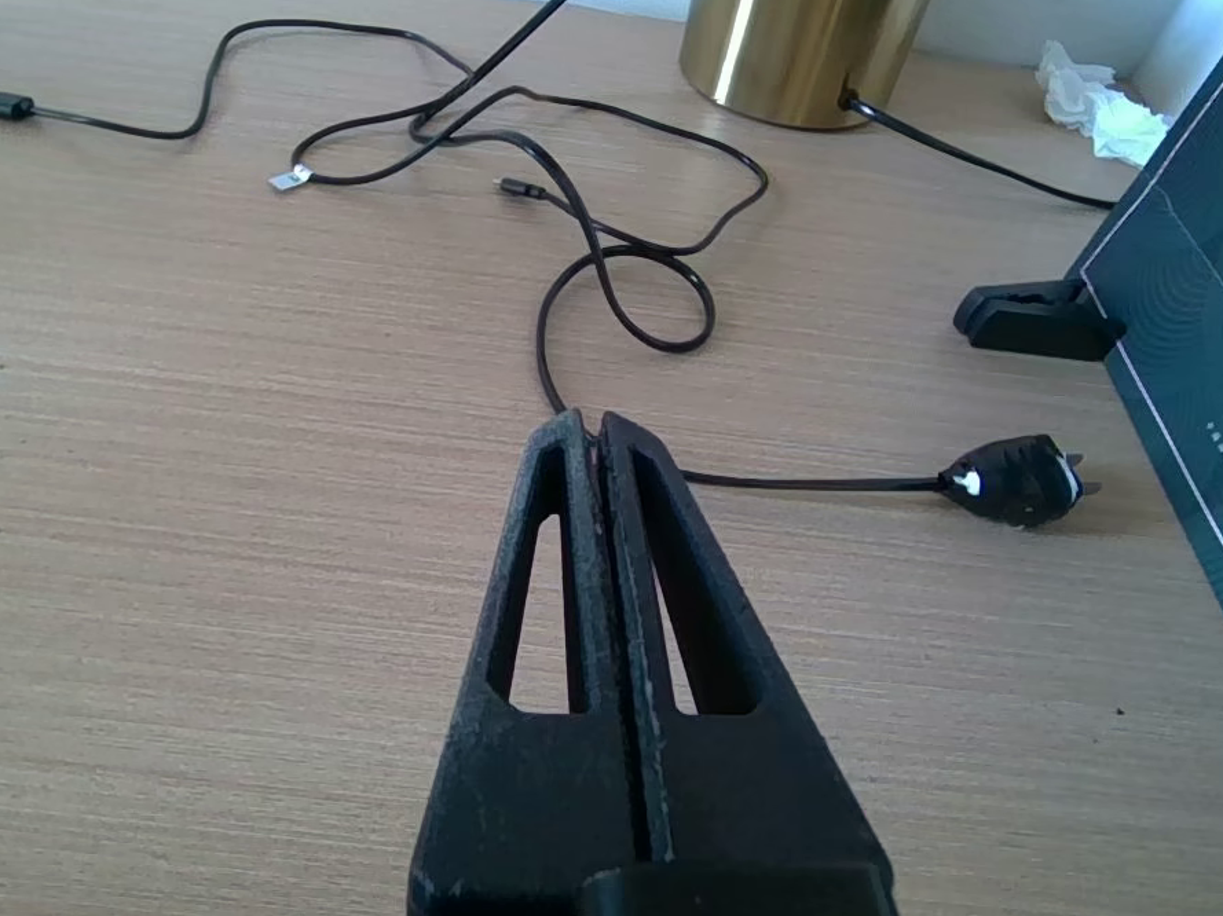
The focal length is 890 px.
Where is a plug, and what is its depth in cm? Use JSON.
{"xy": [1013, 480], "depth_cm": 29.9}
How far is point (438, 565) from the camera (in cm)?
27.8
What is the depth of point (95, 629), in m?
0.254
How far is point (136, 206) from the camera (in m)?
0.379
